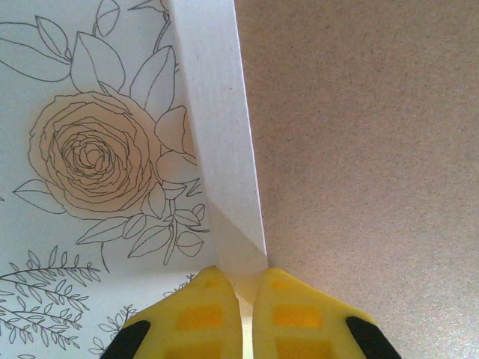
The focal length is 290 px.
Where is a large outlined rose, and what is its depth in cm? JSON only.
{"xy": [95, 147], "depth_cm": 9.0}
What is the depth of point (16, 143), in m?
0.088
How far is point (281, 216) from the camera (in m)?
0.098
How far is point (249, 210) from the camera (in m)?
0.092
